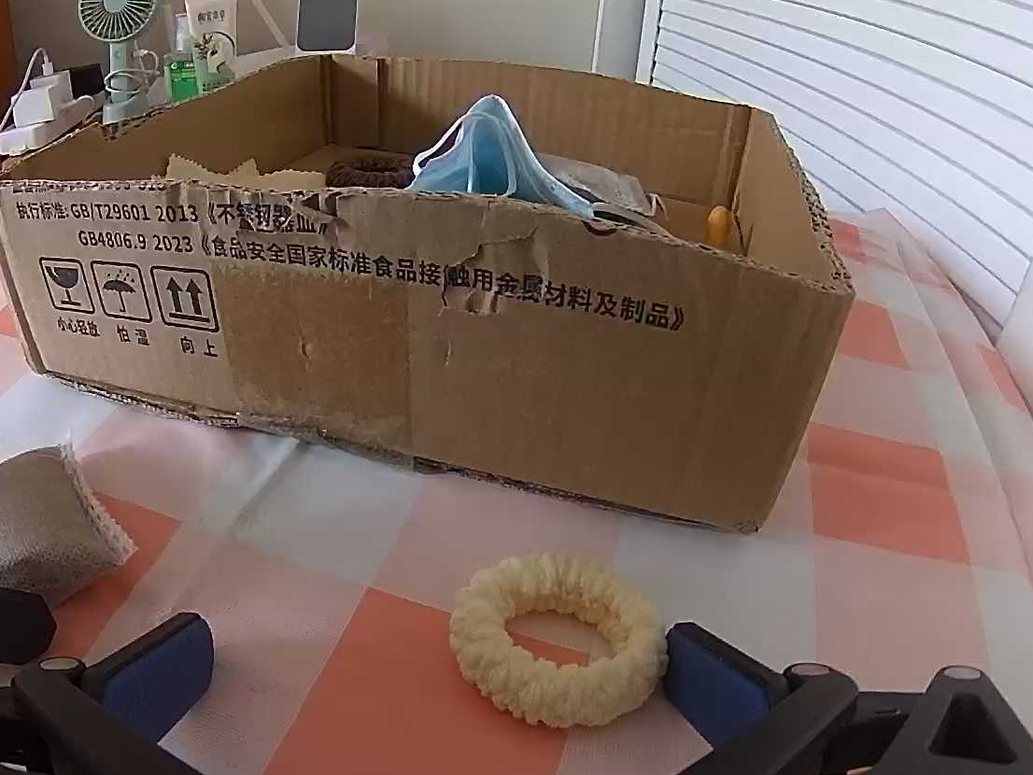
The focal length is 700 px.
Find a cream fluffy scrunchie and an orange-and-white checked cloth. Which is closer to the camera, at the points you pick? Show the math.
Cream fluffy scrunchie: pixel (548, 694), depth ≈ 13.1 cm
Orange-and-white checked cloth: pixel (922, 538), depth ≈ 17.0 cm
Comparison: 13.1 < 17.0
Closer: cream fluffy scrunchie
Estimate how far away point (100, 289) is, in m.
0.182
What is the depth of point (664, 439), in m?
0.157
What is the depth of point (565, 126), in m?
0.333
